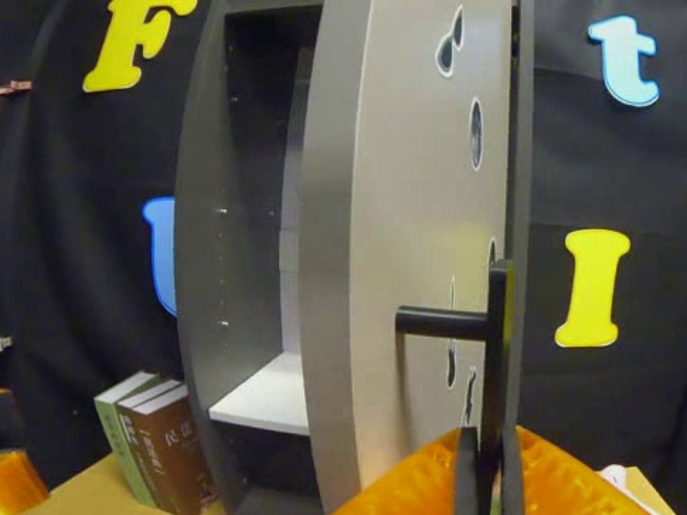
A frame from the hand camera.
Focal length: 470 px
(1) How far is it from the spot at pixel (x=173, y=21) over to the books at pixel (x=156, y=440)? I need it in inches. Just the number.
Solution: 36.7
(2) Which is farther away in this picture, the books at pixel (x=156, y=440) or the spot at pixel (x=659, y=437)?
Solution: spot at pixel (x=659, y=437)
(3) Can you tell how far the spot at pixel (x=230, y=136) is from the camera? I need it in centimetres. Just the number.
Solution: 55.7
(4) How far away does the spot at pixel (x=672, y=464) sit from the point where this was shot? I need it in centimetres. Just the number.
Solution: 90.6
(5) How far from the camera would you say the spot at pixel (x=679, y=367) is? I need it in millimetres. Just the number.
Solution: 886
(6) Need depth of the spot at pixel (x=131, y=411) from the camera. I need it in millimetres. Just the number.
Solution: 611
